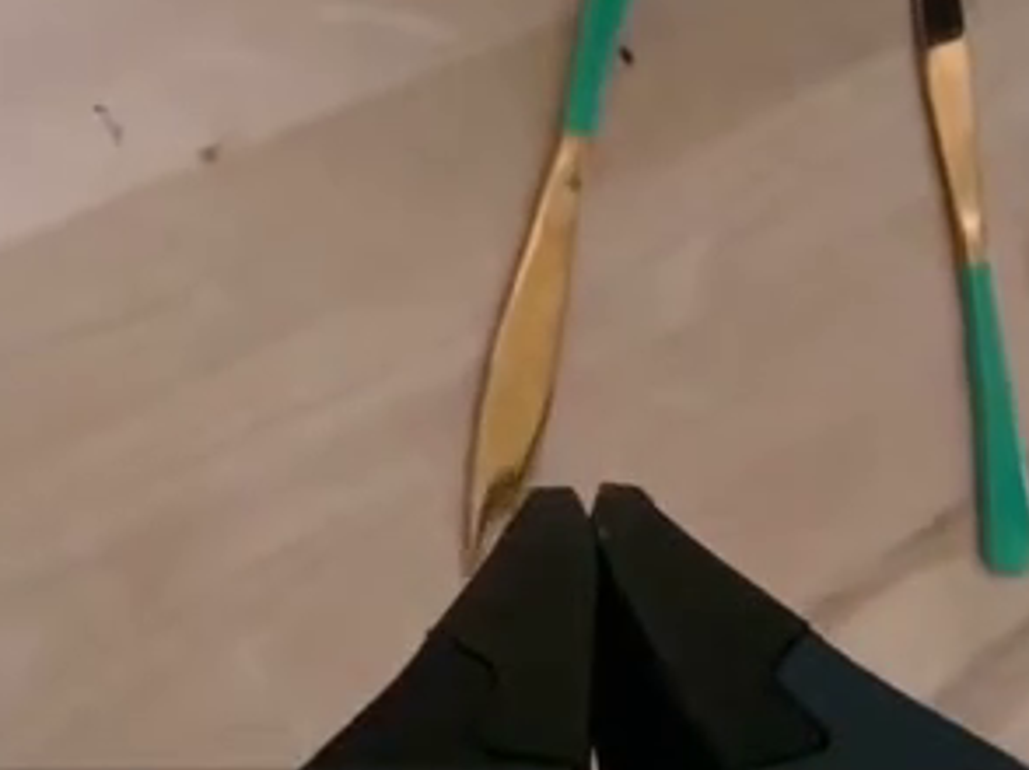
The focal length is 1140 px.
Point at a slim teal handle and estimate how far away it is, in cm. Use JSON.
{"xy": [1006, 484], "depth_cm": 36.7}
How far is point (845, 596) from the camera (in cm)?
34.6
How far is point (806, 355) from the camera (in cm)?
34.2
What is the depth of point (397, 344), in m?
0.295
